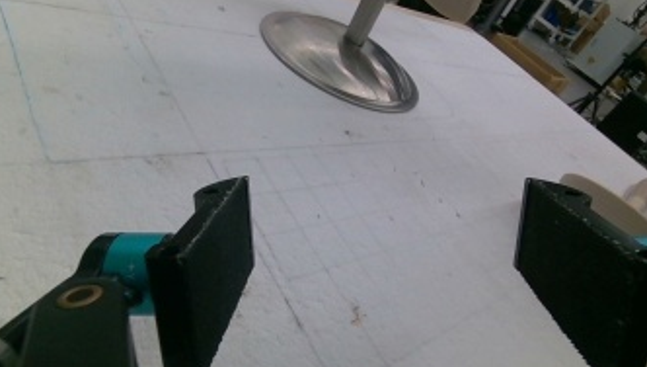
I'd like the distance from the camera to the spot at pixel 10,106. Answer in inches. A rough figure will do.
Roughly 7 in from the viewpoint.
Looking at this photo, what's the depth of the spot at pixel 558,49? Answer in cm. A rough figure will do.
384 cm from the camera.
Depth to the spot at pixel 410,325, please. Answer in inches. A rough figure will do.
I'd say 7 in.
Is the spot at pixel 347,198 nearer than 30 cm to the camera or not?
Yes.
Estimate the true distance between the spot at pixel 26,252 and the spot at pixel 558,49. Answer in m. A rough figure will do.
Straight line: 4.54 m.
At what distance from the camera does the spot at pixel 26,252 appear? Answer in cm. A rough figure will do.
Roughly 14 cm.
